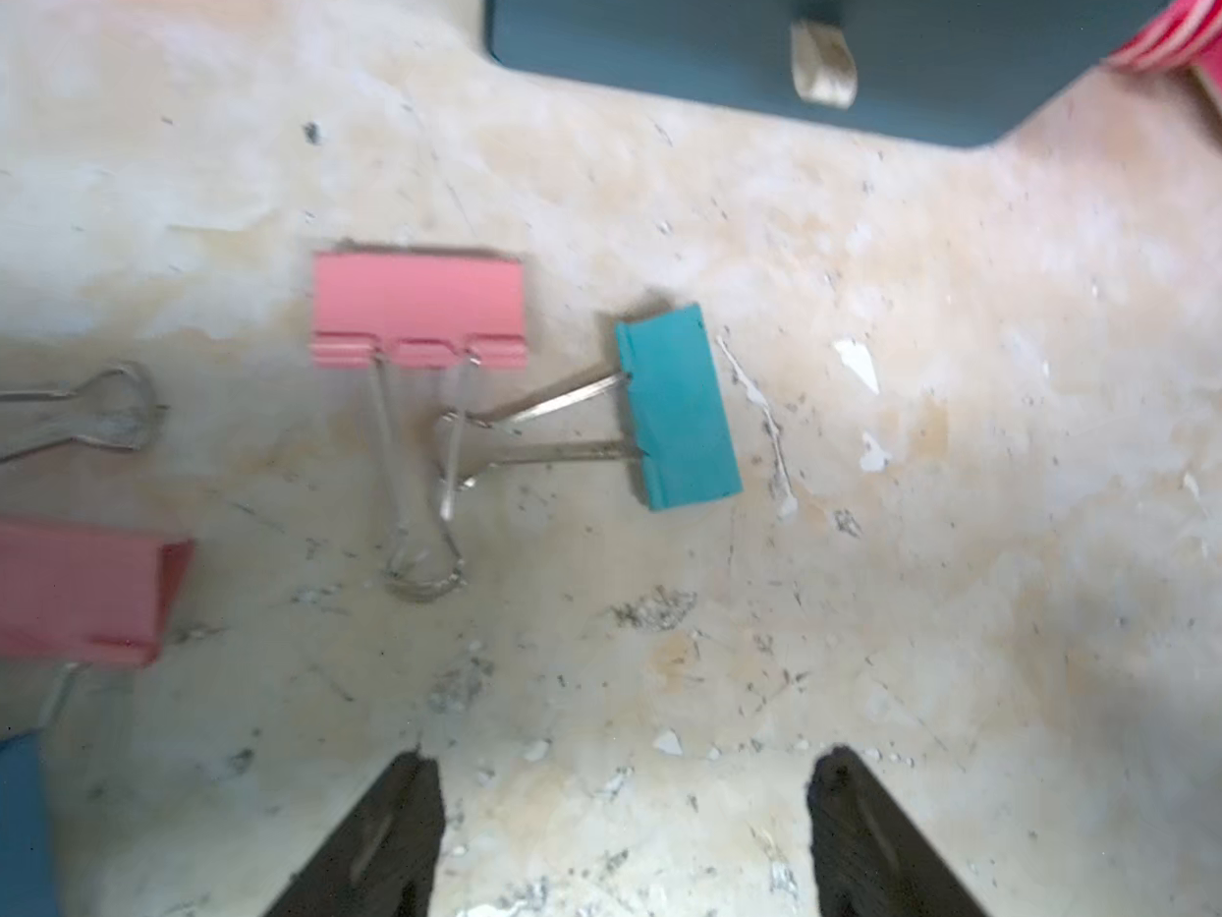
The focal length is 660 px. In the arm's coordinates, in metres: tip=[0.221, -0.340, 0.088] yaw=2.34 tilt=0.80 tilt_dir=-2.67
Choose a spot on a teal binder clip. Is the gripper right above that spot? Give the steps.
Teal binder clip: at (677, 410)
Going straight down, the gripper lands at: (549, 709)
Gap right in the image: about 0.029 m
Gap up in the image: about 0.072 m
Image right, in the arm's axes = (cos(yaw), sin(yaw)) = (cos(2.34), sin(2.34)) = (-0.696, 0.718)
Image up, in the arm's axes = (-sin(yaw), cos(yaw)) = (-0.718, -0.696)
Move = gap right * image right + gap up * image up = 0.029 * (-0.696, 0.718) + 0.072 * (-0.718, -0.696) = (-0.072, -0.029) m
Goal = tip + move = (0.221, -0.340) + (-0.072, -0.029) = (0.149, -0.369) m
Distance to move = sqrt((-0.072)^2 + (-0.029)^2) = 0.078 m
Lined up (within 0.02 m)? 0.078 >= 0.02, so no
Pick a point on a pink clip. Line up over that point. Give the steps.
Pink clip: at (34, 590)
Going straight down, the gripper lands at: (549, 709)
Gap right in the image: about -0.107 m
Gap up in the image: about 0.026 m
Image right, in the arm's axes = (cos(yaw), sin(yaw)) = (cos(2.34), sin(2.34)) = (-0.696, 0.718)
Image up, in the arm's axes = (-sin(yaw), cos(yaw)) = (-0.718, -0.696)
Move = gap right * image right + gap up * image up = -0.107 * (-0.696, 0.718) + 0.026 * (-0.718, -0.696) = (0.056, -0.095) m
Goal = tip + move = (0.221, -0.340) + (0.056, -0.095) = (0.277, -0.435) m
Distance to move = sqrt(0.056^2 + (-0.095)^2) = 0.110 m
Lined up before moving (within 0.02 m)? 0.110 >= 0.02, so no
